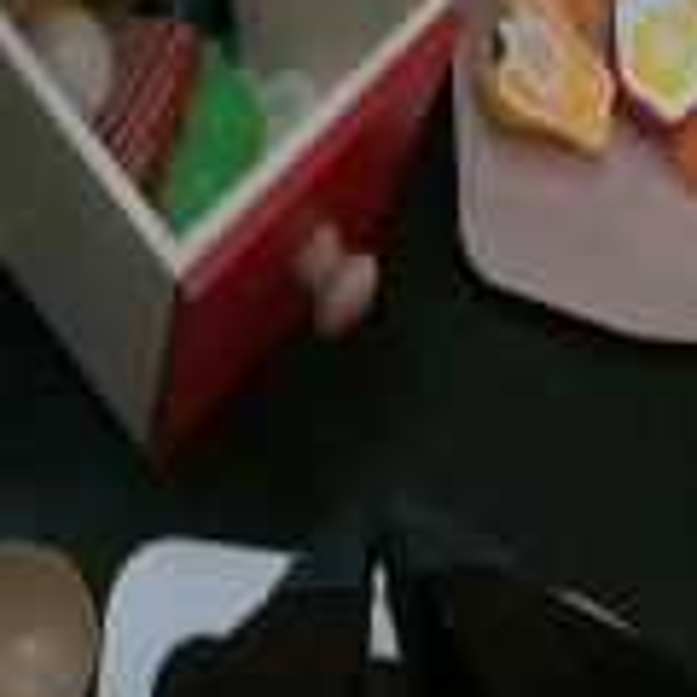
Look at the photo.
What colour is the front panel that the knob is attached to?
Red
How far from the camera would you say the pink tray at 624,241 is? Report lengths in millimeters.
Along the camera's viewing axis, the pink tray at 624,241 is 388 mm out.
The point at 316,200 and the open drawer at 188,107: which is further from the camera?
When the point at 316,200 and the open drawer at 188,107 are compared by camera distance, the farther is the open drawer at 188,107.
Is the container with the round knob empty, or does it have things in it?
It has several things in it.
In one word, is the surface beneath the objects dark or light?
Dark
